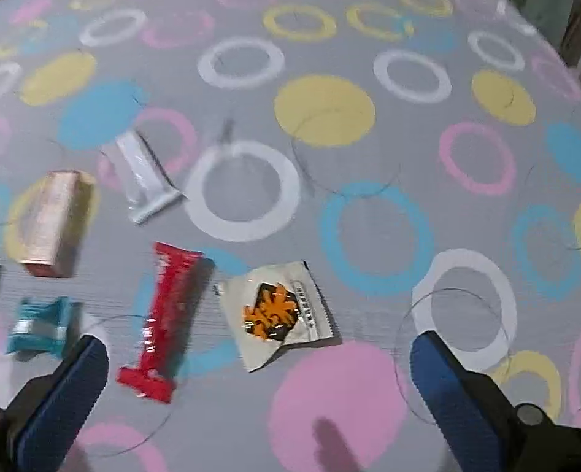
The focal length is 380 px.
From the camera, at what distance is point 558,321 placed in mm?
289

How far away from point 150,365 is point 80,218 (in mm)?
161

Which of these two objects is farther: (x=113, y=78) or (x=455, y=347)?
(x=113, y=78)

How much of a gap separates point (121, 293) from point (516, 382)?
1.109 ft

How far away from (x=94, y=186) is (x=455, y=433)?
1.149 ft

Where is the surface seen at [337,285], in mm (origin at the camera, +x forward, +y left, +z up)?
(297, -38, -39)

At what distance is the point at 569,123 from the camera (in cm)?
42.6

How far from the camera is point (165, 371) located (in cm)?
24.4

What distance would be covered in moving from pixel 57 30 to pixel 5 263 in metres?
0.428

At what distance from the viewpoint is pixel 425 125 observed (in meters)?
0.392

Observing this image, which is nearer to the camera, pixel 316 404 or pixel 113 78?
pixel 316 404

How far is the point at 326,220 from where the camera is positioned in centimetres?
32.6

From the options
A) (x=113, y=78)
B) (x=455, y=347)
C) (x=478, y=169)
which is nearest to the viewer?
(x=455, y=347)

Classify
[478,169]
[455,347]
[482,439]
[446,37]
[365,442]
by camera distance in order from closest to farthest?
[482,439] < [365,442] < [455,347] < [478,169] < [446,37]

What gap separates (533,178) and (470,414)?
392mm

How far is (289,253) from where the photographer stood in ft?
1.011

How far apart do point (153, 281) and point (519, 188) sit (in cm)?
38.1

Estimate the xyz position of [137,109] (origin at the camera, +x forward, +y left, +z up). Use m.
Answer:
(0.378, 0.168, 0.141)

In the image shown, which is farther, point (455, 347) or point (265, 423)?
point (455, 347)

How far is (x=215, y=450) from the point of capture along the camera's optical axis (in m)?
0.227

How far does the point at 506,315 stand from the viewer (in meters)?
0.291

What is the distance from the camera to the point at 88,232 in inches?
11.93

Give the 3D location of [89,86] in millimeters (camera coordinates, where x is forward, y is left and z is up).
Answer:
(395, 247, 186)
